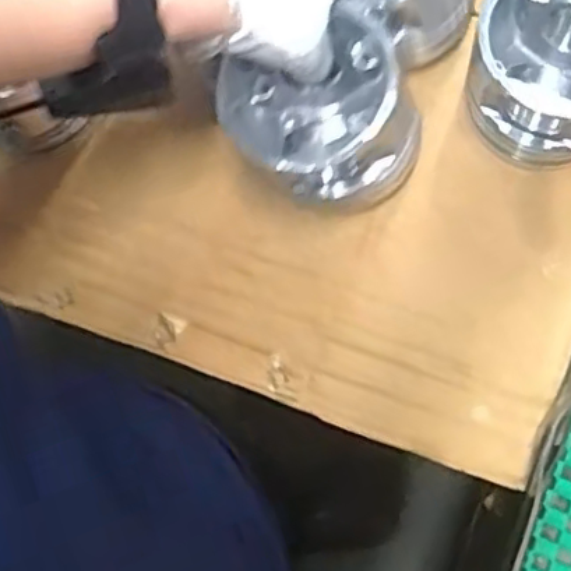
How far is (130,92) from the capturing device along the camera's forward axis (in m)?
0.45

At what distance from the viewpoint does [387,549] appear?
123.2cm

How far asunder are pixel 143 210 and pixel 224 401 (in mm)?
668

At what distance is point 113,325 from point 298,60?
0.25 metres

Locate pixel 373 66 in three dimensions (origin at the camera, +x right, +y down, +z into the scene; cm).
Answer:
(5.8, -14.4, 51.3)

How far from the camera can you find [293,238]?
584 mm

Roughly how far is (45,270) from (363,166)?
25.3 cm

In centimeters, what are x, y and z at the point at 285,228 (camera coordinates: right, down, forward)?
(0.1, -4.2, 58.5)

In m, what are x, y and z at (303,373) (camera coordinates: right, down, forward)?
(0.014, 0.060, 0.561)

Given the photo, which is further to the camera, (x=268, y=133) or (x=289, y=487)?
(x=289, y=487)

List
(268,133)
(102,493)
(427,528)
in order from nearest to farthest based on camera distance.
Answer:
(102,493) → (268,133) → (427,528)

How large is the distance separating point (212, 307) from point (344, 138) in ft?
0.56

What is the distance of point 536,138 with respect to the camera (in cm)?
51.8

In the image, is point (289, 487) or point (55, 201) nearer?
point (55, 201)

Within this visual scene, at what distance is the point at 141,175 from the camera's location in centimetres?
61.3

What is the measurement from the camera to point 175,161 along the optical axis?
609mm

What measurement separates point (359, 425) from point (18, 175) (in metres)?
0.32

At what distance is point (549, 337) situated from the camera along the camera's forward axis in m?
0.53

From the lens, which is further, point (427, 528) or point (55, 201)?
point (427, 528)

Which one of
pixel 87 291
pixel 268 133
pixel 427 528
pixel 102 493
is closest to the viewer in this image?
pixel 102 493

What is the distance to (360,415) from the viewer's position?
547 millimetres

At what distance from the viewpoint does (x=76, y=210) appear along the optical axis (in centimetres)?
61.3

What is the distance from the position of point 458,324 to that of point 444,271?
39 mm
